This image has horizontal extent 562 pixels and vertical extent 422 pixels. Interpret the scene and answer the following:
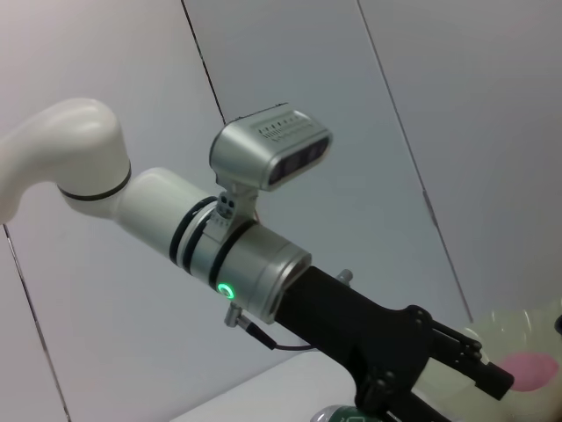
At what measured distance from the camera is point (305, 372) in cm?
85.8

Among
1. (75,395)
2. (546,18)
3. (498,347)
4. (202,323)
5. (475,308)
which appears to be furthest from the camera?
(202,323)

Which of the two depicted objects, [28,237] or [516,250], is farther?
[28,237]

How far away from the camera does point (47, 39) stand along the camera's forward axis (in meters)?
0.87

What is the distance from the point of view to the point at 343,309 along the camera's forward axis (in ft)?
1.20

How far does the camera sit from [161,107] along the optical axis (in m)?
0.94

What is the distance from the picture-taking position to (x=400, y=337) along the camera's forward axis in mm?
354

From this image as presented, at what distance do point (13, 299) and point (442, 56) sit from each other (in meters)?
0.67

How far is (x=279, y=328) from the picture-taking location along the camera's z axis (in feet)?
3.21

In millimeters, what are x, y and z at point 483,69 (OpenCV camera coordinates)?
(207, -150, 567)

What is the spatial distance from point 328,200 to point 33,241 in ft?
1.47

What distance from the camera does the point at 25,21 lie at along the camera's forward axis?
0.85 m

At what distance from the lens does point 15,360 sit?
2.532 ft

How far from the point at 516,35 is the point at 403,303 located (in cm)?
38.0

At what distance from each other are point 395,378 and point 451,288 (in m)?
0.37

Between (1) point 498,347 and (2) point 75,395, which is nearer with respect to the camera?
(1) point 498,347

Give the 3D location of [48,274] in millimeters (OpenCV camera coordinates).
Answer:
(-359, 94, 809)

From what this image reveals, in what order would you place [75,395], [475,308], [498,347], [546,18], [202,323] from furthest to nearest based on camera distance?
[202,323] > [75,395] > [475,308] > [498,347] > [546,18]

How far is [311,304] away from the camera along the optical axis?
366 millimetres

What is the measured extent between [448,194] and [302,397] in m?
0.34

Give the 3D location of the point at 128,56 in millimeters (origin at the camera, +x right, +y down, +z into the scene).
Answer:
(-274, -269, 928)

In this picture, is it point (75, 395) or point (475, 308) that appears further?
point (75, 395)

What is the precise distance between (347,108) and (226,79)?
0.31 metres
